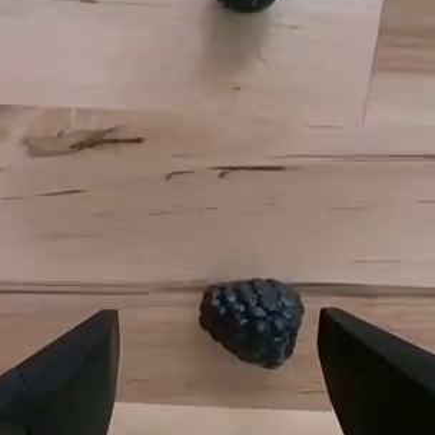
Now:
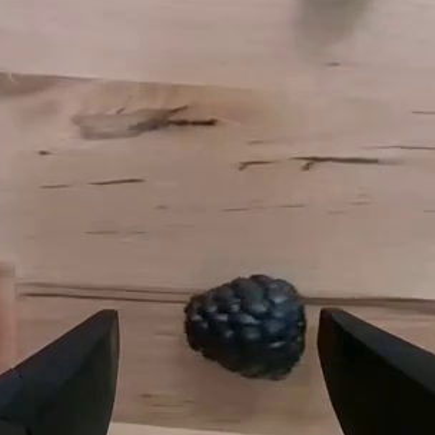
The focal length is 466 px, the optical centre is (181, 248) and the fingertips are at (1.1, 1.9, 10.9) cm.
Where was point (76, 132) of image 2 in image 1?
[25, 151]
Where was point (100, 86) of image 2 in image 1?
[42, 112]
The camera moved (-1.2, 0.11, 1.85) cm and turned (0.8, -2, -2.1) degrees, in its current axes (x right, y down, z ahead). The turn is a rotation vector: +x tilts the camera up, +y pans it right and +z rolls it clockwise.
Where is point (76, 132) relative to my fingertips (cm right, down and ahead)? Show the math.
Same point in image 1: (25, 151)
Lens distortion: small
Corrected for the turn = (25, 151) rotated by (-0.8, 2, 2.1) degrees = (47, 154)
Disparity in x = 47 - 76 = -29 px
Pixels from centre = 47 - 181 = -134 px
Depth = (focal length × move right - pixels from centre × move ahead) / disparity = (466 × (-1.2) - (-134) × 1.85) / (-29) = (-559.2 - (-247.9)) / (-29) = -311.3 / (-29) = 10.7 cm
Right of the camera = (x - centre x) × depth / focal length = (76 - 181) × 10.7 / 466 = -2.4 cm
Down from the camera = (y - centre y) × depth / focal length = (132 - 248) × 10.7 / 466 = -2.7 cm
From the fingertips = (right, down, depth) - fingertips = (-2.4, -2.7, 10.7) - (1.1, 1.9, 10.9) = (-3.5, -4.6, -0.2) cm
Between the fingers? no
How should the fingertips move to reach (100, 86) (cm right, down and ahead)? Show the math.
Same point in image 1: (42, 112)
Lens distortion: small
Corrected for the turn = (42, 112) rotated by (-0.8, 2, 2.1) degrees = (65, 116)
Disparity in x = 65 - 100 = -35 px
Pixels from centre = 65 - 181 = -116 px
Depth = (focal length × move right - pixels from centre × move ahead) / disparity = (466 × (-1.2) - (-116) × 1.85) / (-35) = (-559.2 - (-214.6)) / (-35) = -344.6 / (-35) = 9.8 cm
Right of the camera = (x - centre x) × depth / focal length = (100 - 181) × 9.8 / 466 = -1.7 cm
Down from the camera = (y - centre y) × depth / focal length = (86 - 248) × 9.8 / 466 = -3.4 cm
From the fingertips = (right, down, depth) - fingertips = (-1.7, -3.4, 9.8) - (1.1, 1.9, 10.9) = (-2.8, -5.3, -1.1) cm
Between the fingers? no
